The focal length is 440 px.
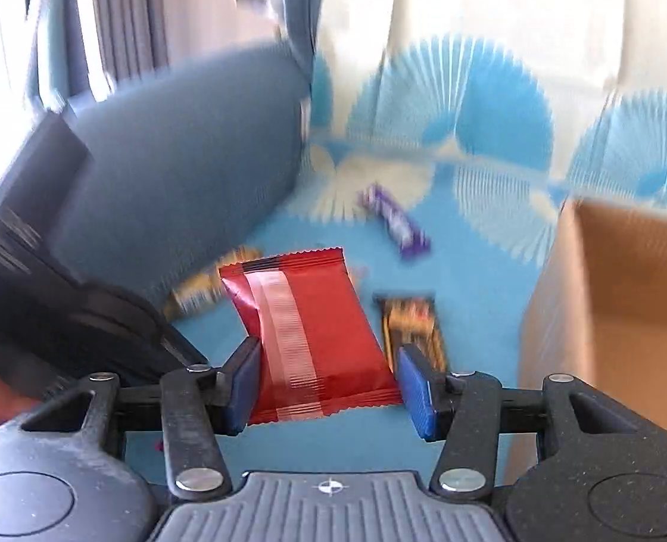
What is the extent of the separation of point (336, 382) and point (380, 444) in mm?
166

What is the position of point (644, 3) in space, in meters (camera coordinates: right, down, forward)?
(0.414, -0.345, 0.400)

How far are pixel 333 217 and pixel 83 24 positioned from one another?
1.853ft

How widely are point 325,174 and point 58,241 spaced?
0.39 metres

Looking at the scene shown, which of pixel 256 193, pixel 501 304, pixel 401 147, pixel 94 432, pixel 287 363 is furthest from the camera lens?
pixel 401 147

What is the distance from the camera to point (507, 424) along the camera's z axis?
0.288ft

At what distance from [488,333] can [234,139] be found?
0.30 m

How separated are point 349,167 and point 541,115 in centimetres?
26.6

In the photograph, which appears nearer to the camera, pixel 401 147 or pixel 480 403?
pixel 480 403

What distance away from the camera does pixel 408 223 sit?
0.45 metres

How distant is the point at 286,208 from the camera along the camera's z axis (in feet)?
1.72

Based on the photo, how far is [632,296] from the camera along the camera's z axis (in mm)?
319

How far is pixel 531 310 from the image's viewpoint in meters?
0.34

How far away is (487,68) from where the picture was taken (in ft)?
1.66

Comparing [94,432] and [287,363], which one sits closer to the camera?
[94,432]

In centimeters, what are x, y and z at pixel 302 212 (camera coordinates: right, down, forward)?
(-3.6, -6.7, 51.5)

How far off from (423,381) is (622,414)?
0.05m

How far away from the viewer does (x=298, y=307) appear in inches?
6.00

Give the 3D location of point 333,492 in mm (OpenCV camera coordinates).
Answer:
(0, 31, 57)

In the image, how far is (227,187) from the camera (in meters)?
0.42

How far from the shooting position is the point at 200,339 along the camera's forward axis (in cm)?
35.0

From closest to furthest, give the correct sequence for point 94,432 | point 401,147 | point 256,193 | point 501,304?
point 94,432 < point 501,304 < point 256,193 < point 401,147
